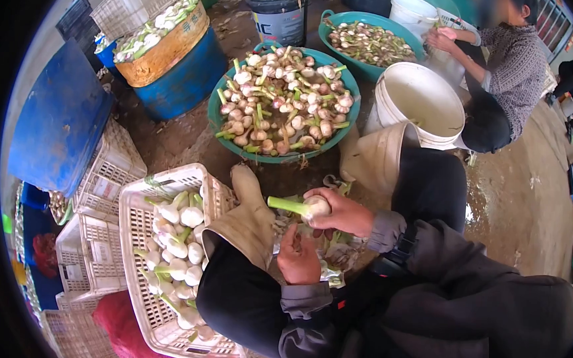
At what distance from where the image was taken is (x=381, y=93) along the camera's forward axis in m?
0.473

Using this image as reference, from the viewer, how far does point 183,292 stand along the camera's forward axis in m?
0.427

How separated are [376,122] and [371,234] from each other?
0.391m

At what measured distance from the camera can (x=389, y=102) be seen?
443 millimetres

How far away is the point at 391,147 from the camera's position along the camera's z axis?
422mm

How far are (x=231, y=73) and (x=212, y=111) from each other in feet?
0.612

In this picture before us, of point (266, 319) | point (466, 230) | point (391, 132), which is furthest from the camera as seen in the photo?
point (466, 230)

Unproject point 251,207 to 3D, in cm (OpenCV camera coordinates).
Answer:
(-10.4, 8.3, 58.6)

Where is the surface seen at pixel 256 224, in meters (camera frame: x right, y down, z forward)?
(-0.080, 0.120, 0.528)

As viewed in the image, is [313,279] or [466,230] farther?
[466,230]

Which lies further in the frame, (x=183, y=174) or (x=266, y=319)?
(x=183, y=174)

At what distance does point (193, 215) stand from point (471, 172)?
3.633 feet

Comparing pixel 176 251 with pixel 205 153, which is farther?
pixel 205 153

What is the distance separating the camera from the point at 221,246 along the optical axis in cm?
40.2

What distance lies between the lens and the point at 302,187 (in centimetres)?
70.6

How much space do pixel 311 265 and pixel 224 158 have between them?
57.7 centimetres

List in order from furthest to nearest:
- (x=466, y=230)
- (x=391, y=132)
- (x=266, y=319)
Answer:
(x=466, y=230), (x=391, y=132), (x=266, y=319)

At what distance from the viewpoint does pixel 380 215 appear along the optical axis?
1.025 feet

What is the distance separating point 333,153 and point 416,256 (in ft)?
1.629

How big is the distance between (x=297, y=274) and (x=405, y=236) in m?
0.188

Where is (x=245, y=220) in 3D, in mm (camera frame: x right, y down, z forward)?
(-101, 99, 482)

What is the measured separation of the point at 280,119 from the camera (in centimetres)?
66.0

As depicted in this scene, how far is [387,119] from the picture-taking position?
1.566 ft
